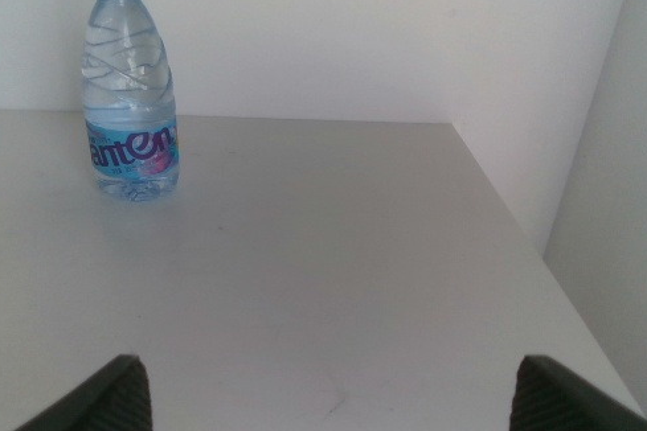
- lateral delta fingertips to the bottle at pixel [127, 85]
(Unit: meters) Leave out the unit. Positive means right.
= -0.13
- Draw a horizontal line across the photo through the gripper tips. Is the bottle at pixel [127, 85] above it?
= yes
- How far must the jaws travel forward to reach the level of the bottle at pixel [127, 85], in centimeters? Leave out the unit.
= 34
